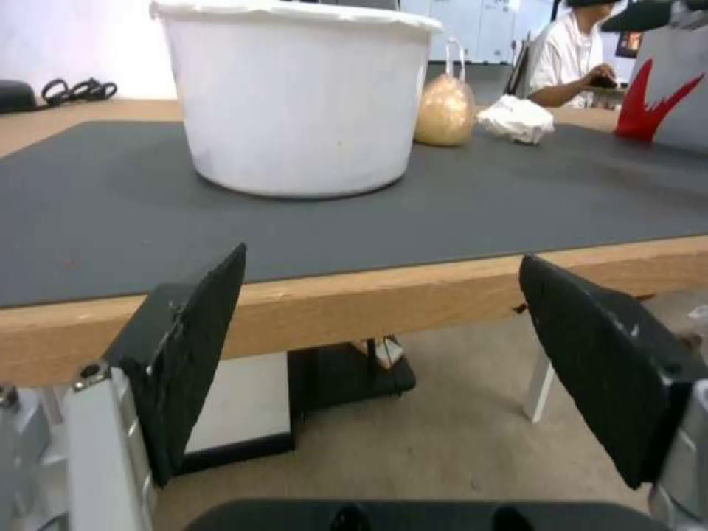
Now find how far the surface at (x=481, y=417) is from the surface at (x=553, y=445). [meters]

Close to 0.222 m.

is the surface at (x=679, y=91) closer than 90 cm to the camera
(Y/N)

Y

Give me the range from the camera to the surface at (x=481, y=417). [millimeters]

Around 1213 mm.

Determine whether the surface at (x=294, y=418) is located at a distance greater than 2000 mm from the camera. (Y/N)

N

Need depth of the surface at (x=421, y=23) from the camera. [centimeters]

I'd say 24.5 cm.

